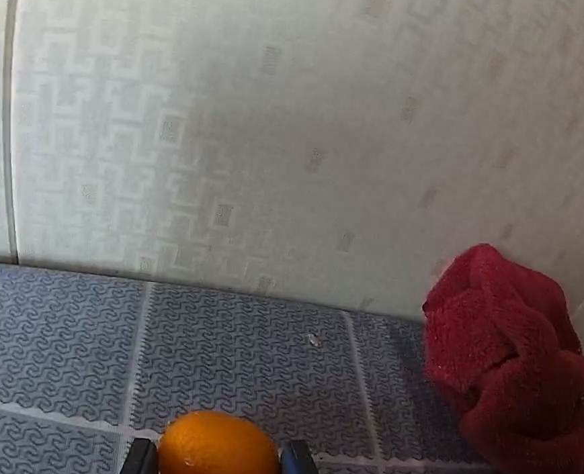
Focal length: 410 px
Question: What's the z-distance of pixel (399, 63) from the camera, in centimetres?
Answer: 16 centimetres.

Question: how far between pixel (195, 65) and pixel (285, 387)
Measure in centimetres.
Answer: 14 centimetres.

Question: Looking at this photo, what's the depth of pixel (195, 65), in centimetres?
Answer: 15 centimetres.

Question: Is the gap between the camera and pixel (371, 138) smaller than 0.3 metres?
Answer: Yes.

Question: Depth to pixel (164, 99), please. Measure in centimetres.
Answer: 15 centimetres.

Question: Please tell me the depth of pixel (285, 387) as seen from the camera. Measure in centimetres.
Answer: 17 centimetres.

